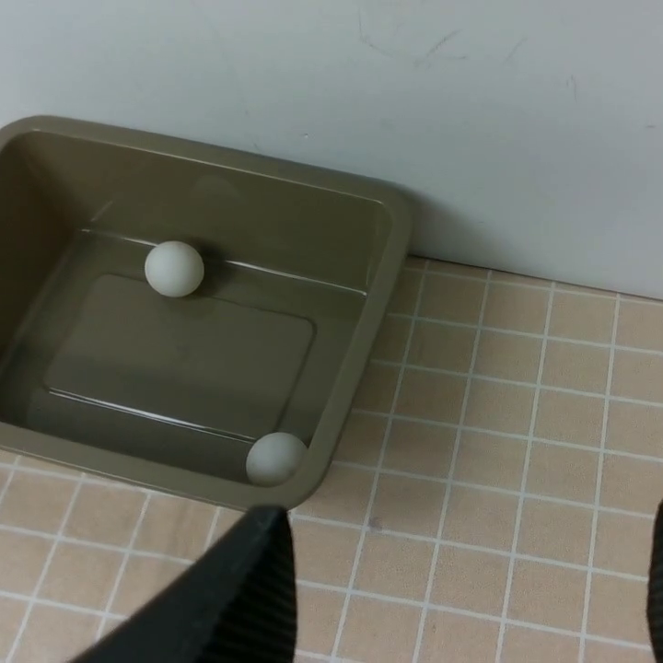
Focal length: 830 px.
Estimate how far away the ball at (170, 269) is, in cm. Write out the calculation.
Actual size ≈ 4.0 cm
Edge pixels: (145, 269), (203, 269)
Apparent size = 203 − 145 = 58 px
Depth = focal length × actual size / apparent size = 830 × 4.0 / 58 = 57.2 cm
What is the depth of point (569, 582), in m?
0.512
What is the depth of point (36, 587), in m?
0.521
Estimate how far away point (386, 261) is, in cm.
52.1
